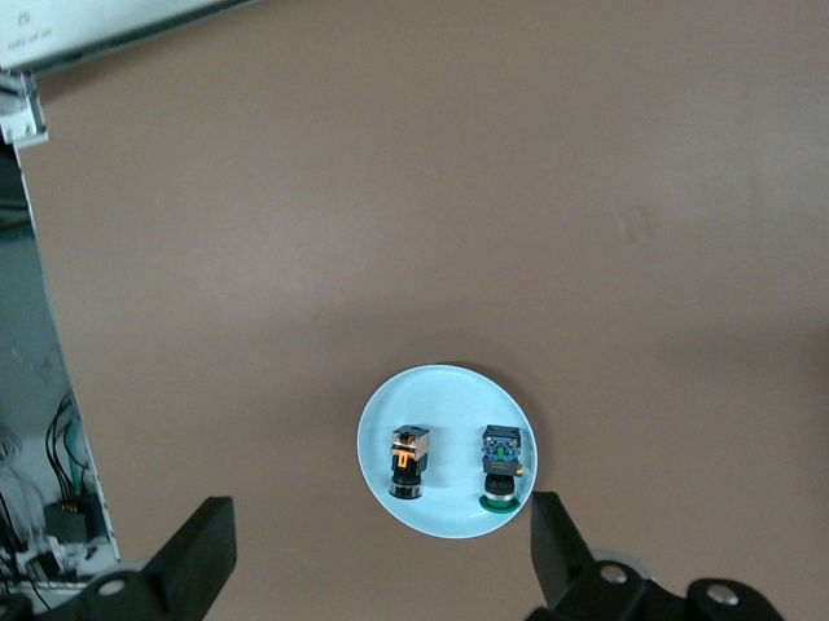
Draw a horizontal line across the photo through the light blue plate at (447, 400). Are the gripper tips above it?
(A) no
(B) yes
A
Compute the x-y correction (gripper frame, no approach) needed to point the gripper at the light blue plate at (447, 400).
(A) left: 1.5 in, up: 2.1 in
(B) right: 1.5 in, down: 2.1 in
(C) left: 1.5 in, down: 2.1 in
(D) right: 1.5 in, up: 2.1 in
B
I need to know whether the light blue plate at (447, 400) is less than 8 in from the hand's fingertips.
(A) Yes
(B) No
B
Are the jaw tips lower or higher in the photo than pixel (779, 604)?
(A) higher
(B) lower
A
